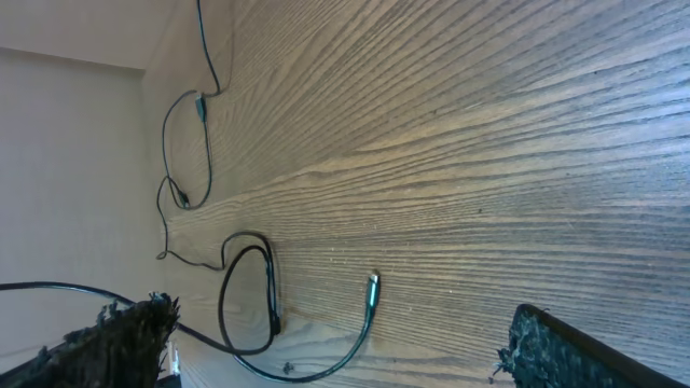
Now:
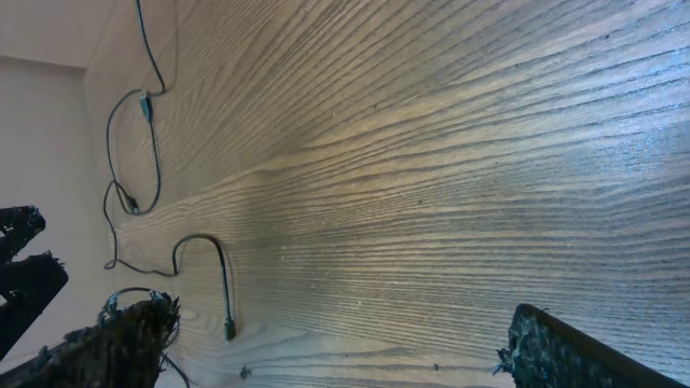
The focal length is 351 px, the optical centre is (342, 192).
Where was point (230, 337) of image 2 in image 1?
[274, 333]
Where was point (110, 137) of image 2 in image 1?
[165, 135]
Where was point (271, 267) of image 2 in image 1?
[318, 268]
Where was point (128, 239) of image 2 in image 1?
[179, 232]
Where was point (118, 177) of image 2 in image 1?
[171, 173]
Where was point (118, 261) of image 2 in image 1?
[168, 252]
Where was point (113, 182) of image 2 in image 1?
[167, 177]
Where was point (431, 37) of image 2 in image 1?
[499, 42]
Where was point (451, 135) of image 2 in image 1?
[517, 143]
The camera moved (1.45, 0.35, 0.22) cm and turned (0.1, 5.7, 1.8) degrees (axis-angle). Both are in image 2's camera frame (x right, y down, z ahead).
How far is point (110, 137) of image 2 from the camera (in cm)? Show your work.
Match in image 1: (165, 135)
Lens distortion: small
Without the rotation = (165, 135) rotated by (-0.1, -5.7, -1.8) degrees = (117, 139)
Disparity in x = 117 - 110 = 7 px, too small to triangulate
Estimated depth ≈ 72.3 cm
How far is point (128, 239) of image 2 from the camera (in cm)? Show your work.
Match in image 1: (179, 232)
Lens distortion: small
Without the rotation = (179, 232) rotated by (-0.1, -5.7, -1.8) degrees = (136, 241)
Disparity in x = 136 - 128 = 8 px, too small to triangulate
Estimated depth ≈ 71.0 cm
